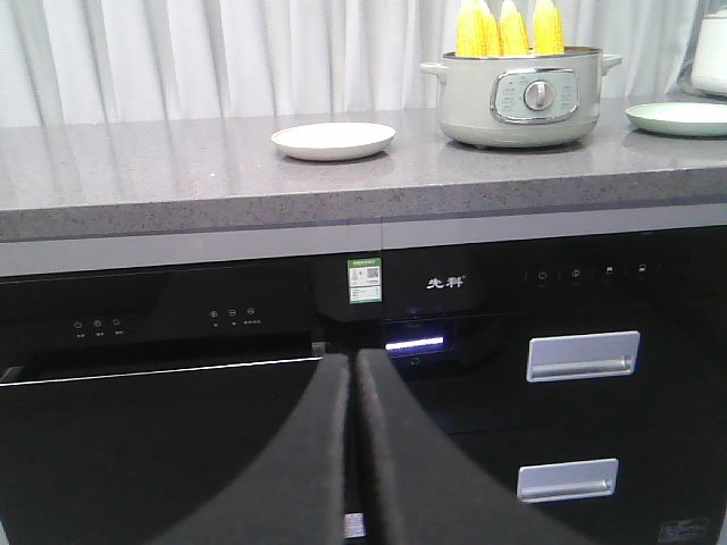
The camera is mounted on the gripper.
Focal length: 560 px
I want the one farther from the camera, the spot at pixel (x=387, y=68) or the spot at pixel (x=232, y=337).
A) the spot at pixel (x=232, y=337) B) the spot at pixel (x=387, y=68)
B) the spot at pixel (x=387, y=68)
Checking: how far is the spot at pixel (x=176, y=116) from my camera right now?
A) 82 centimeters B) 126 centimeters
B) 126 centimeters
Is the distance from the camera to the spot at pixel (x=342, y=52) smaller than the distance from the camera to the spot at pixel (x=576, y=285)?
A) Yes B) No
B) No
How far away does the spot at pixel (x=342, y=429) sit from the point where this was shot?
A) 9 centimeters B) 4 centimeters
A) 9 centimeters
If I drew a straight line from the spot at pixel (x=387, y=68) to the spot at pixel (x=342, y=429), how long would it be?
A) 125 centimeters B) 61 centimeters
A) 125 centimeters
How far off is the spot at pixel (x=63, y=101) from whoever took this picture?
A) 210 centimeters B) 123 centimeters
B) 123 centimeters
